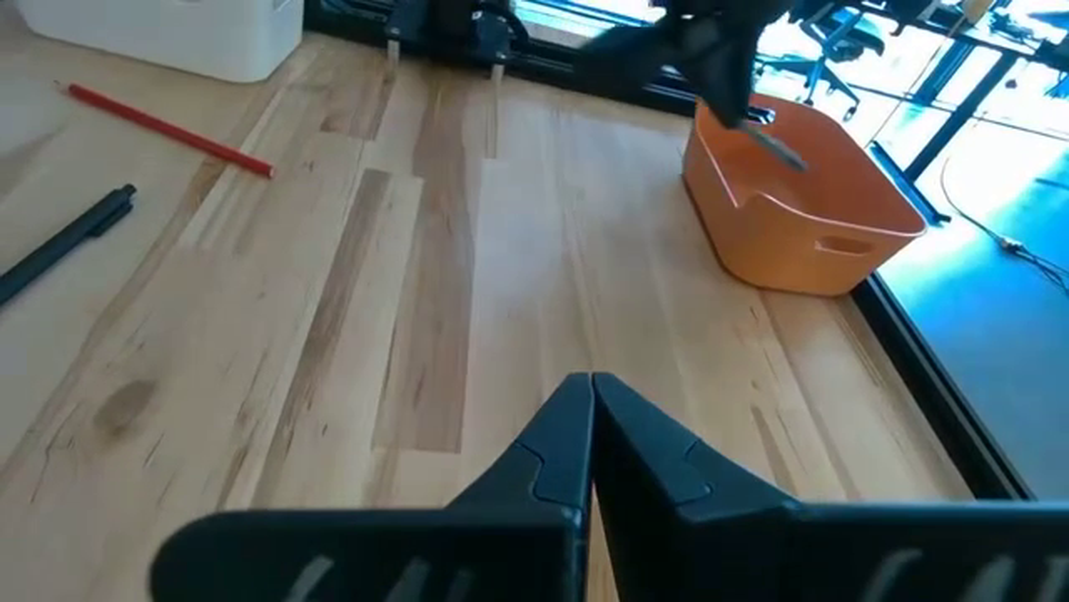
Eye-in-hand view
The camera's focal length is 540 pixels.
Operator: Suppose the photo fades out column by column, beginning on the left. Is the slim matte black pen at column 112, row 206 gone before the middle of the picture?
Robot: yes
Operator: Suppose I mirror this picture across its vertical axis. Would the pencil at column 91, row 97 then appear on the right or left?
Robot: right
